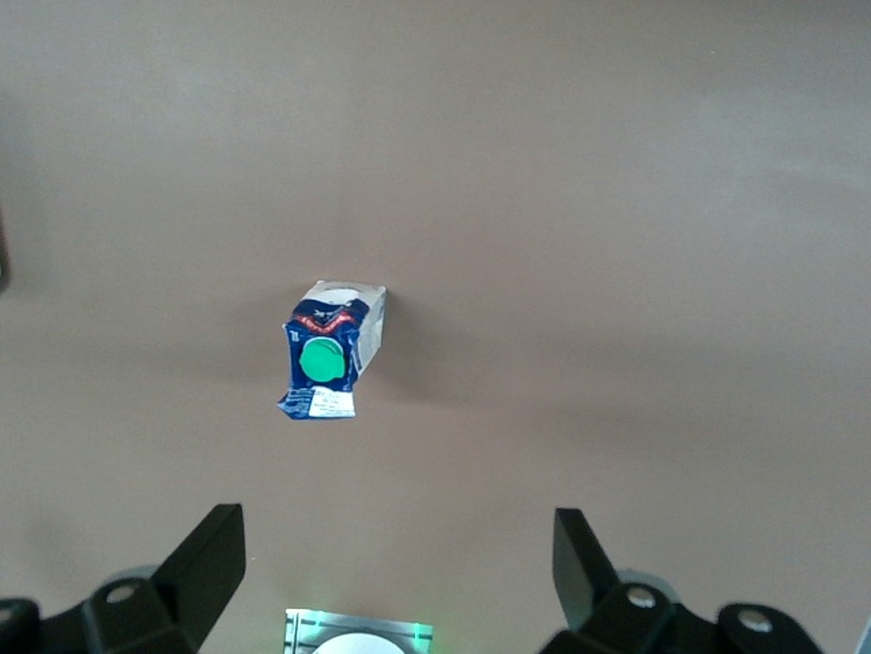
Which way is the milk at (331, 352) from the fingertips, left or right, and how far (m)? From here, 0.068 meters to the left.
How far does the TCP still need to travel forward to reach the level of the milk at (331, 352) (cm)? About 23.8 centimeters, forward only.
